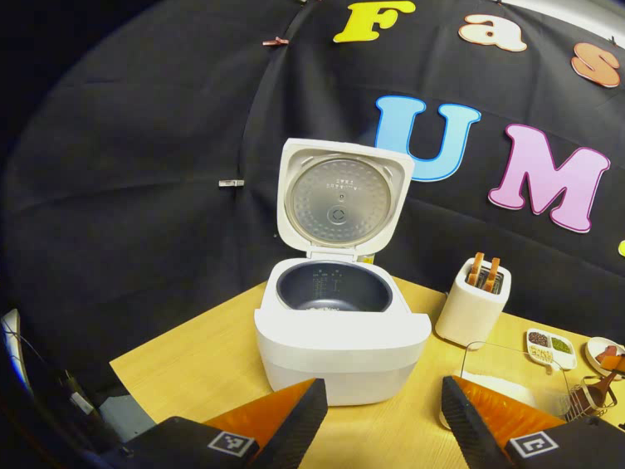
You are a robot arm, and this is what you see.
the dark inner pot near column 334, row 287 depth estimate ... 0.54 m
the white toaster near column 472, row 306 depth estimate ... 0.43 m
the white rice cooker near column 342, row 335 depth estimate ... 0.27 m
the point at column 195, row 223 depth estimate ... 0.93 m
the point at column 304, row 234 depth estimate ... 0.52 m
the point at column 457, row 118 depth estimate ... 0.62 m
